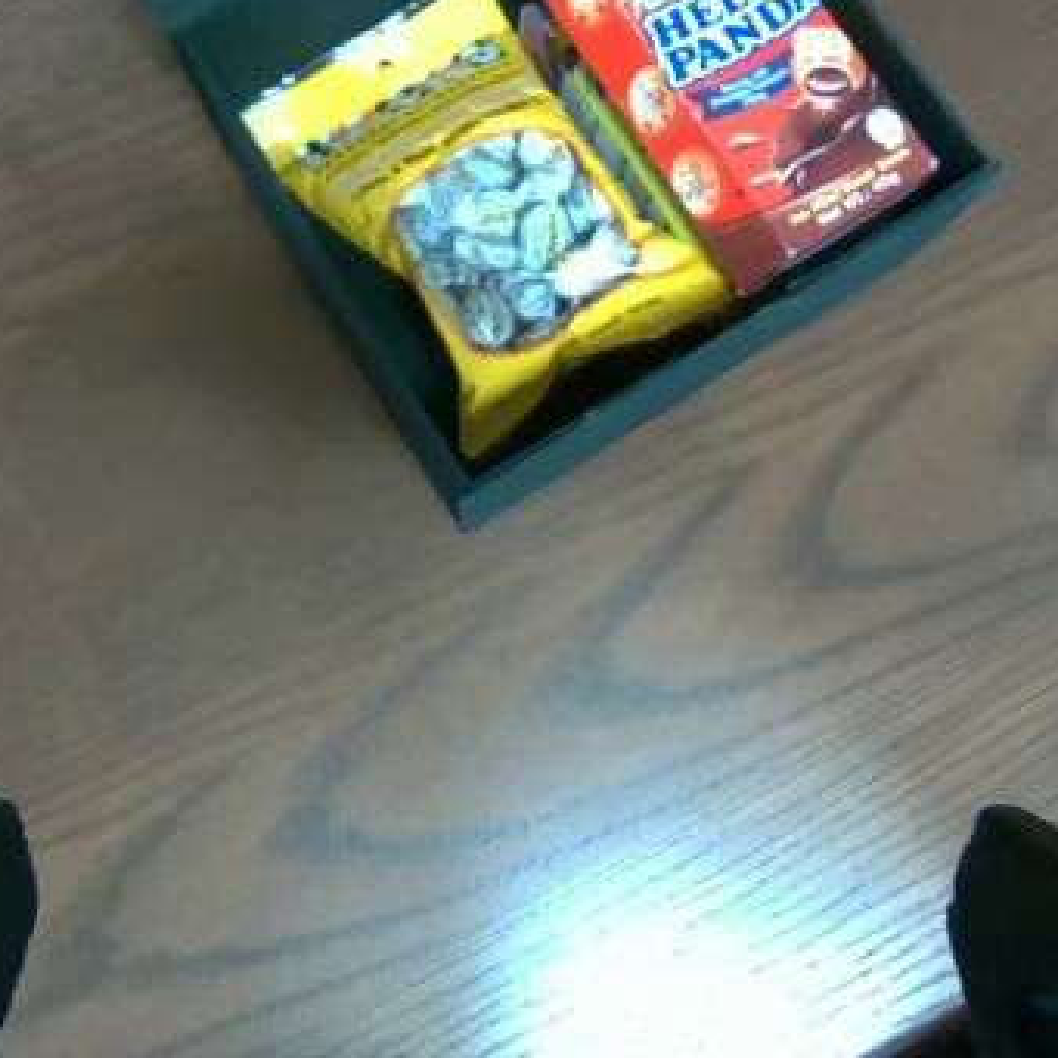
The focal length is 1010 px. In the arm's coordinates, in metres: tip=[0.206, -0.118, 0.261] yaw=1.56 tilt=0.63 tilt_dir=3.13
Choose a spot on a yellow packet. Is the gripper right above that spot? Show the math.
Yellow packet: pixel (423, 144)
Going straight down, the gripper lands at: (477, 730)
Error right in the picture ≈ -0.021 m
Error up in the picture ≈ 0.204 m
Picture right, in the arm's axes = (cos(yaw), sin(yaw)) = (cos(1.56), sin(1.56)) = (0.011, 1.000)
Picture up, in the arm's axes = (-sin(yaw), cos(yaw)) = (-1.000, 0.011)
Move = error right × picture right + error up × picture up = -0.021 × (0.011, 1.000) + 0.204 × (-1.000, 0.011) = (-0.204, -0.019) m
Target = tip + move = (0.206, -0.118) + (-0.204, -0.019) = (0.002, -0.137) m
Length of the move = √((-0.204)² + (-0.019)²) = 0.205 m
Lined up (within 0.02 m)? 0.205 ≥ 0.02, so no
